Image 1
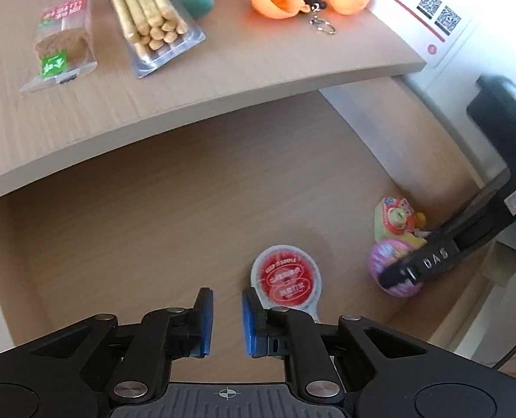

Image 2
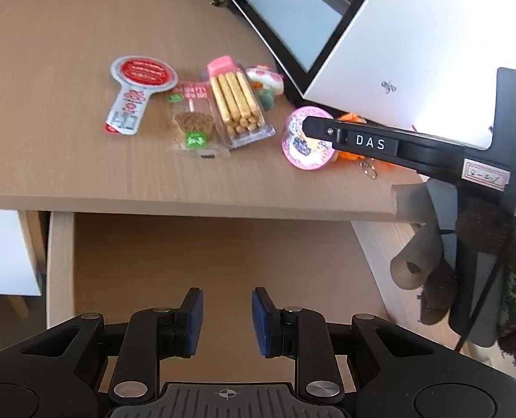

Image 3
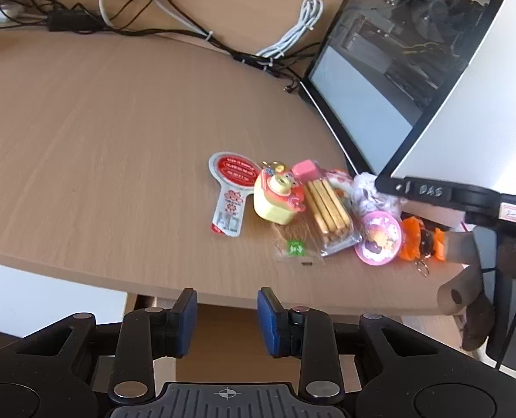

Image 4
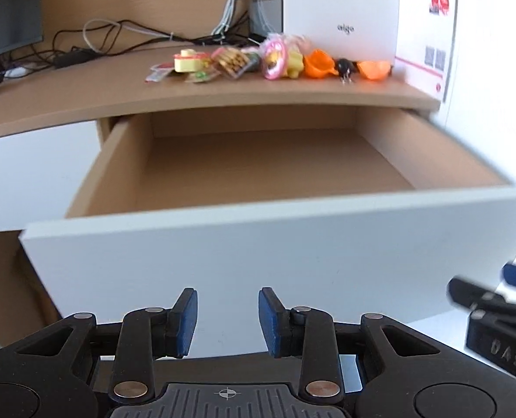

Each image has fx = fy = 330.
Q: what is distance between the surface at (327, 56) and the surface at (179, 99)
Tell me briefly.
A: That's roughly 9.3 inches.
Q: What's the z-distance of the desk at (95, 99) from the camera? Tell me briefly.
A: It's about 14.3 inches away.
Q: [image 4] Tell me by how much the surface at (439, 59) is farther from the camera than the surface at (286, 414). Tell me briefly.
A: Roughly 13.4 inches.
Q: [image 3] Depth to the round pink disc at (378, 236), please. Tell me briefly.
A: Depth: 13.3 inches.
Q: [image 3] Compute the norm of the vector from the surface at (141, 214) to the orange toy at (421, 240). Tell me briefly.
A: I'd say 13.2 inches.
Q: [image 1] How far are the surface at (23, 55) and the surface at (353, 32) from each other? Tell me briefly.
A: 12.3 inches
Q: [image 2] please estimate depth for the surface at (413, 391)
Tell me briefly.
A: The surface at (413, 391) sits about 2.2 inches away.
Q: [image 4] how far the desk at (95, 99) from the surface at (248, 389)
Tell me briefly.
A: It's about 16.0 inches.
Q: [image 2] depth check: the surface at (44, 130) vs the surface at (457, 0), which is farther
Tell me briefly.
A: The surface at (457, 0) is the farther one.
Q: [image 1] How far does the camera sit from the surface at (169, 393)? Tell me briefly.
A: 2.2 inches.
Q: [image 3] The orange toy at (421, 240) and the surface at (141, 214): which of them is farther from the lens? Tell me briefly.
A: I think the orange toy at (421, 240).
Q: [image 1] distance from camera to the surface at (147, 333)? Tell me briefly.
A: I'd estimate 3.2 inches.
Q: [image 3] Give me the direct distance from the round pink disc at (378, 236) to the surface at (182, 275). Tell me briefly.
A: About 8.4 inches apart.
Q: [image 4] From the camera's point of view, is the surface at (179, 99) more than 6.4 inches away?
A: Yes
